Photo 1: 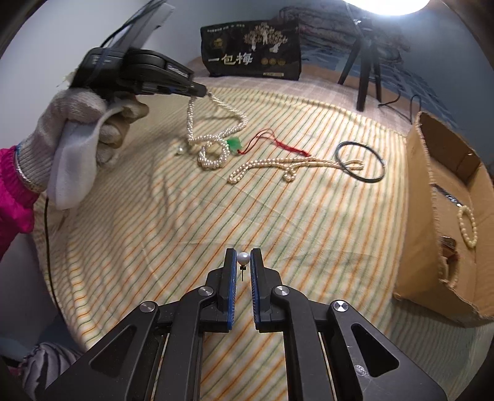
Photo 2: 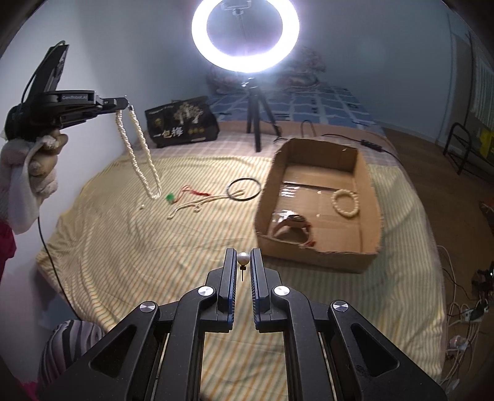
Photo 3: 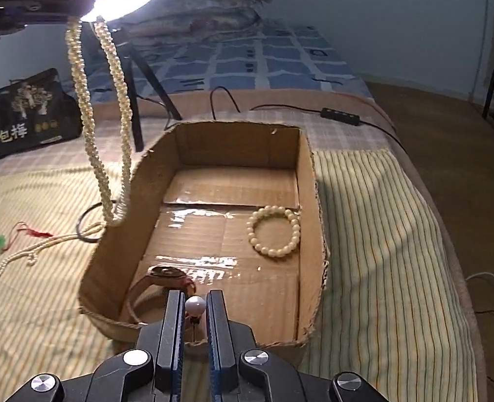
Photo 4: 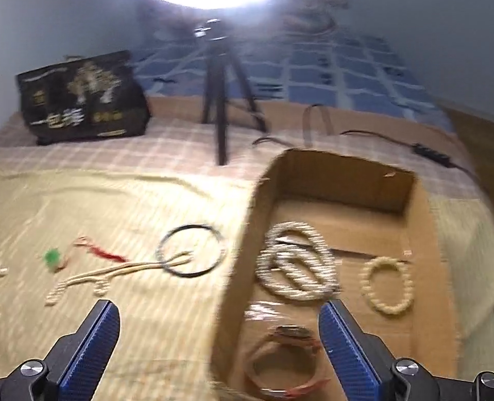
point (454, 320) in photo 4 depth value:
18.8 cm
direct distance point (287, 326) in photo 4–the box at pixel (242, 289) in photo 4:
5.1 cm
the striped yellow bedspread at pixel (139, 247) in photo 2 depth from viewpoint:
31.6 cm
